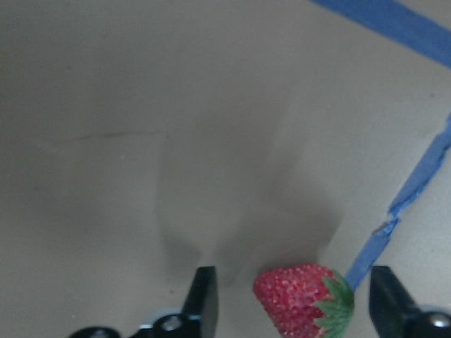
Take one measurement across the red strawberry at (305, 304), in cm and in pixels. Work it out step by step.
Real size ≈ 3.5 cm
Edges: (262, 304), (353, 304)
Apparent size = 353 - 262 = 91 px
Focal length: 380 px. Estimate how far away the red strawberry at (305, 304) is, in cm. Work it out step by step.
Depth = focal length * real size / apparent size = 380 * 3.5 / 91 = 14.6 cm
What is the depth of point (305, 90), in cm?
12.3
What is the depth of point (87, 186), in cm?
12.7
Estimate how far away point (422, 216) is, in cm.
16.0
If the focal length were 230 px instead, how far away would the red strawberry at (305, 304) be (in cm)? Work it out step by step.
Depth = focal length * real size / apparent size = 230 * 3.5 / 91 = 8.8 cm
